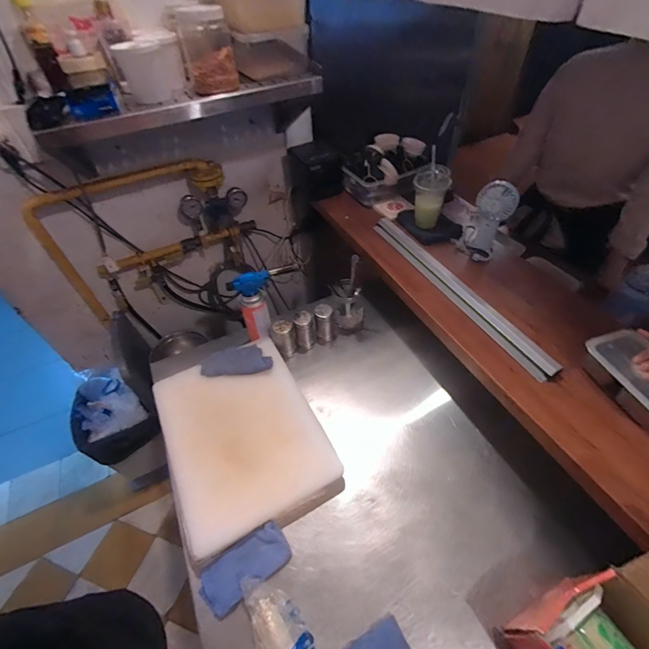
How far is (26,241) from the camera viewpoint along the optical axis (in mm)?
1018

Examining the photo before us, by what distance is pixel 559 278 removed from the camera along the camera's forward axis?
0.974 metres

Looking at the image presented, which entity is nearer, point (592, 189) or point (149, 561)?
point (592, 189)

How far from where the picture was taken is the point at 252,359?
85.1 cm

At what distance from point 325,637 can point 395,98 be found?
1.769 meters

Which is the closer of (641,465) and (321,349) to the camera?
(641,465)

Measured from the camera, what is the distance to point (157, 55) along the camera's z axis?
2.324 feet

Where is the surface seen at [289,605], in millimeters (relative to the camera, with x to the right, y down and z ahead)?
(-57, 460, 563)

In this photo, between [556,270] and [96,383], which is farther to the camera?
[96,383]

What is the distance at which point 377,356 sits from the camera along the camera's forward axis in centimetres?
94.3

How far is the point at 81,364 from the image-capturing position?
1.367 meters

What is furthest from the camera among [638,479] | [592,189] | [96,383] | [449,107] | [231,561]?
[449,107]

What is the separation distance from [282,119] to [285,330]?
28.88 inches

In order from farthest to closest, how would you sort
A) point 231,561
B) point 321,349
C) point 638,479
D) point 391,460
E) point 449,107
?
point 449,107 > point 321,349 > point 391,460 > point 231,561 > point 638,479

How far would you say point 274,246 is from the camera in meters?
1.350

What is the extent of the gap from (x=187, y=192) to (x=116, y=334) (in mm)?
635

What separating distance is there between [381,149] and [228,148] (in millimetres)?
488

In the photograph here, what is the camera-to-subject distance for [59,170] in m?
0.881

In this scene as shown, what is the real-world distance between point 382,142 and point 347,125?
1.812 ft

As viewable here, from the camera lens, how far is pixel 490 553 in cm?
60.6

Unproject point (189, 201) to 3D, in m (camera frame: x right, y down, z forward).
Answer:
(-0.421, -0.383, 1.073)

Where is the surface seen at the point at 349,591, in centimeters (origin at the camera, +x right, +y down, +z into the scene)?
(4.2, 45.5, 58.7)

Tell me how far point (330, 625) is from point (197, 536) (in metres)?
0.270
